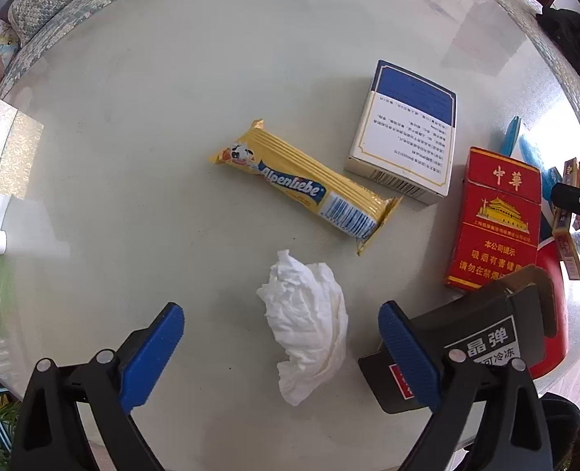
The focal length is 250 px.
### Which of the two, point column 262, row 149 or the crumpled tissue at column 304, row 326, is further from the camera?
point column 262, row 149

### Need depth of point column 414, row 104 from the camera. (Unit: m)
0.13

### Distance between point column 262, row 149 and the crumpled tissue at column 304, row 326 please
(Unit: m)
0.09

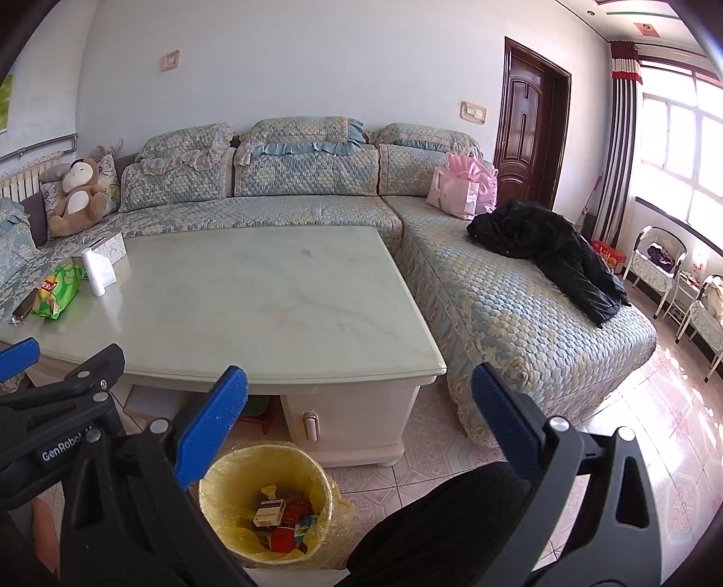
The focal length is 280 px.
### Which of the two, the tiled floor at column 434, row 447 or point column 391, row 168, is further from the camera?
point column 391, row 168

### Need depth of point column 497, row 274 from the camera. (Unit: m)
0.87

### Distance between point column 391, row 168 and the tiled floor at column 434, row 447 please
(Unit: m)
1.59

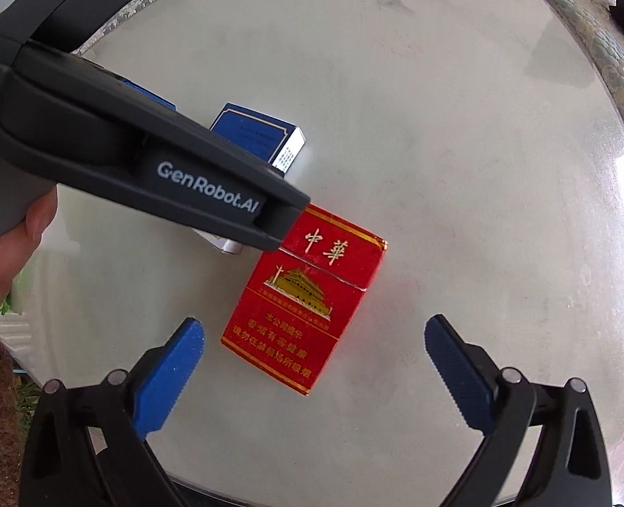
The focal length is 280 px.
### Need depth of point column 282, row 58 from the camera. (Unit: m)
0.18

### Distance between the blue-and-white box at column 263, row 135 and the red pack at column 303, row 300 please
(Unit: m)
0.10

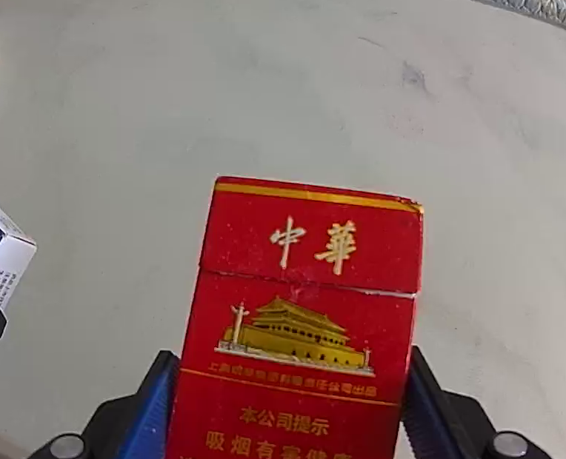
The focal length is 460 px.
### Need depth of point column 488, row 250 from the camera. (Unit: m)
0.34

### Distance between point column 87, row 223 and point column 482, row 138 please
(Unit: m)
0.37

